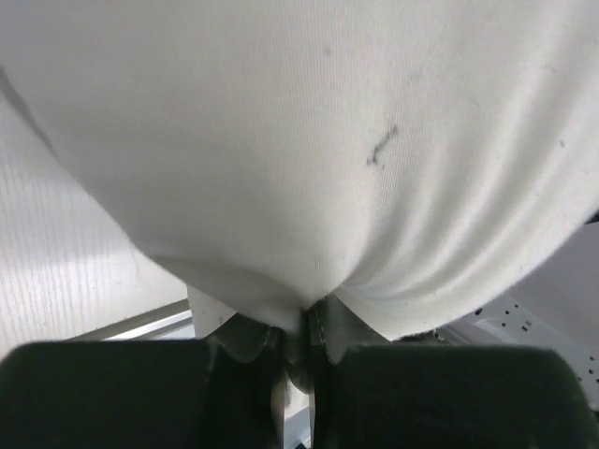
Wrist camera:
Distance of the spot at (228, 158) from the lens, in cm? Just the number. 18.8
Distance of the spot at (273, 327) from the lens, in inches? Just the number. 3.4
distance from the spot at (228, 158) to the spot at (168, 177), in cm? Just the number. 3.3
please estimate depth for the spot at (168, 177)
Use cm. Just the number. 19.0
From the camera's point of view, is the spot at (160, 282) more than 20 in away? No.
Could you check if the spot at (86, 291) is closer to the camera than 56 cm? Yes.
